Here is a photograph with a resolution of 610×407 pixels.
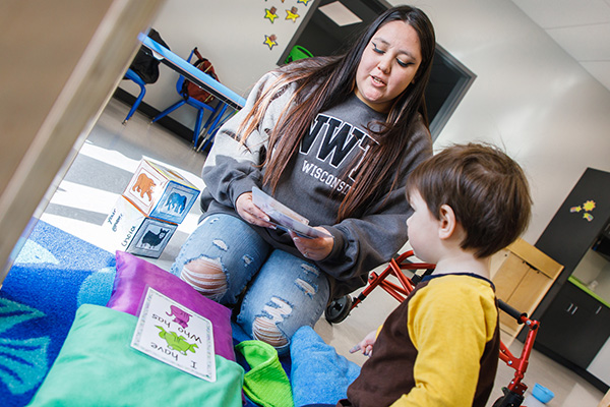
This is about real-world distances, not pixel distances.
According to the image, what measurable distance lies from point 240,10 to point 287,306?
3104 mm

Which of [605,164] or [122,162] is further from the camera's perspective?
[605,164]

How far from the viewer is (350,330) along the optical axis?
5.61ft

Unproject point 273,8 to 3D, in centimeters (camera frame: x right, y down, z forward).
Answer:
(-27, -167, 359)

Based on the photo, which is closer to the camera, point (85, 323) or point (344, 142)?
point (85, 323)

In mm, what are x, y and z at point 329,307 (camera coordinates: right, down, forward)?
(96, 401, 1608)

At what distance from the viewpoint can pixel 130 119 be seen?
320cm

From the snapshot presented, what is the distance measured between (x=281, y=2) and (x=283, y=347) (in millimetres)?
3265

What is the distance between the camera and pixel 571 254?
4145 mm

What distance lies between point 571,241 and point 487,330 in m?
4.34

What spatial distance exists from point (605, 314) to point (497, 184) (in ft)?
13.9

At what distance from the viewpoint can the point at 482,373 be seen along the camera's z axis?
678mm

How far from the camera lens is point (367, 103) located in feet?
4.06

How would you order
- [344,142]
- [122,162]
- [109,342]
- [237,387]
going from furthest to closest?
1. [122,162]
2. [344,142]
3. [237,387]
4. [109,342]

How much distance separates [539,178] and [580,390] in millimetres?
2232

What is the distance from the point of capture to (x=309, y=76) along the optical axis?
4.24ft

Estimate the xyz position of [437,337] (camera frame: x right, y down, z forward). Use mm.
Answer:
(194, 195, 611)

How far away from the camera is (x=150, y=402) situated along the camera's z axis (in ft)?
1.97

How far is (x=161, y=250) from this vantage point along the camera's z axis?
1271 millimetres

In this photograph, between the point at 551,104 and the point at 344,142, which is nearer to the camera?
the point at 344,142

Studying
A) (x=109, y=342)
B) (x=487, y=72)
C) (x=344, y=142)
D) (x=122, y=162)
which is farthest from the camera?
(x=487, y=72)

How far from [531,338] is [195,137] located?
299 cm

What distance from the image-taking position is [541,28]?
165 inches
